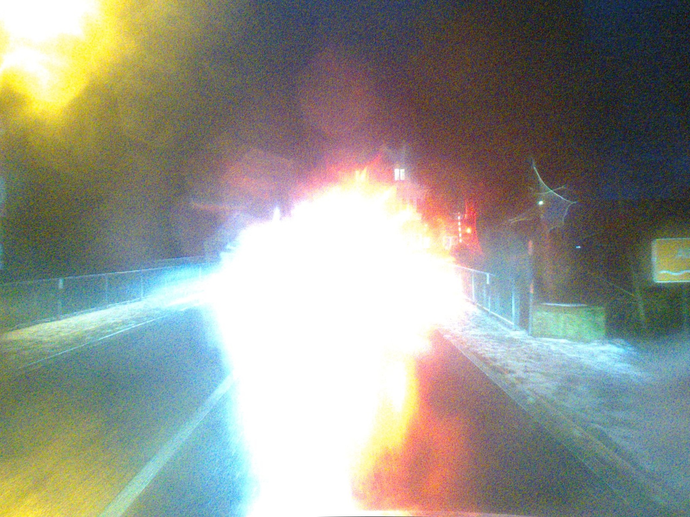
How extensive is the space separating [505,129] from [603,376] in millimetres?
27732

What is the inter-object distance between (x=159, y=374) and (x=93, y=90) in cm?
1772

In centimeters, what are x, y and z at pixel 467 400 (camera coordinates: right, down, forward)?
(127, 140, 718)

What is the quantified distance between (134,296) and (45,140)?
617 cm

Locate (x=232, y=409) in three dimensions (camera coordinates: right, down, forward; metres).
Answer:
(-1.07, 1.38, 6.69)

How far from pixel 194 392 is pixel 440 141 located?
29.0 meters

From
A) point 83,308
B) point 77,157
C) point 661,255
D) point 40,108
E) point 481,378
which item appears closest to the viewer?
point 481,378

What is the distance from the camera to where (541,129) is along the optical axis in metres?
31.8

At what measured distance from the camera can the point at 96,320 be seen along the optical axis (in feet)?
53.6

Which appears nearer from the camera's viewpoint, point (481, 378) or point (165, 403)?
point (165, 403)

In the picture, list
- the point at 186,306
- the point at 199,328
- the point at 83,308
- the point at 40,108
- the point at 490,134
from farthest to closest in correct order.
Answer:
the point at 490,134, the point at 40,108, the point at 186,306, the point at 83,308, the point at 199,328

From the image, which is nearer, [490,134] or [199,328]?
[199,328]

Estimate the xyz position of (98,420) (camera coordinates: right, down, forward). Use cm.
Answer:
(-228, 144, 657)

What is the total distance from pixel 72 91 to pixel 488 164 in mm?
19000

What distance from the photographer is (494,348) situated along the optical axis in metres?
10.7

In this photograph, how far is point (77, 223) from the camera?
26971 millimetres

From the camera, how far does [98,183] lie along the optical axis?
87.0 ft

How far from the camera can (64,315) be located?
53.2 feet

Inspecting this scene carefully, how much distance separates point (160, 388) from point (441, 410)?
3275 millimetres

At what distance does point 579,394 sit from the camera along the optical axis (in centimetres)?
719

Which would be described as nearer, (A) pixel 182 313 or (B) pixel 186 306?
(A) pixel 182 313

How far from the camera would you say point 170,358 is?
10.4m

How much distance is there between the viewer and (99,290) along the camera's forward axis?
18.3 meters
